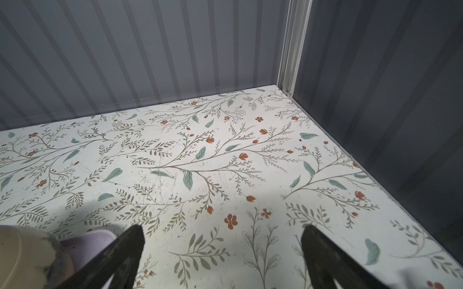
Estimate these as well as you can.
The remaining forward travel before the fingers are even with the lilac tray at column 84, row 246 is 2.3 in.
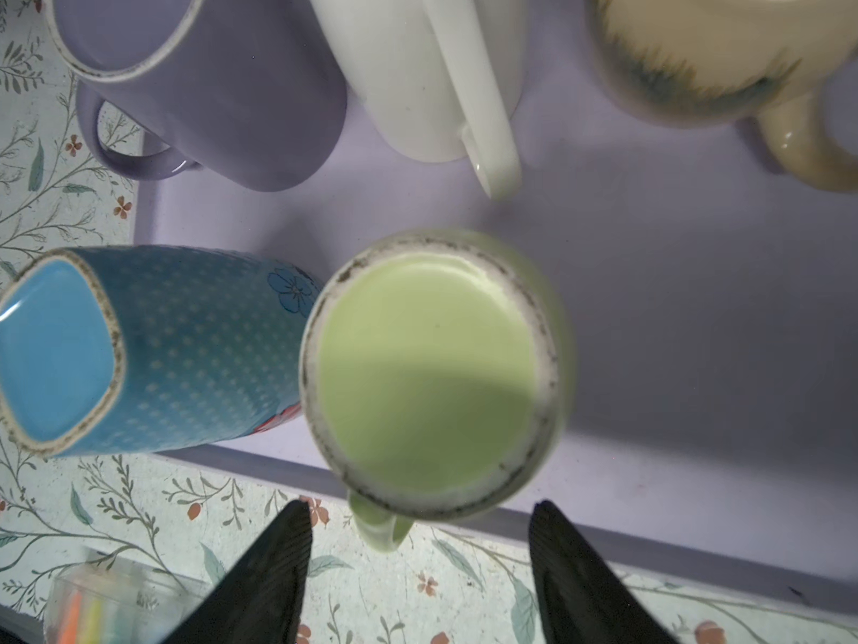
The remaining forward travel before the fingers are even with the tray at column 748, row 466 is 1.7 in.
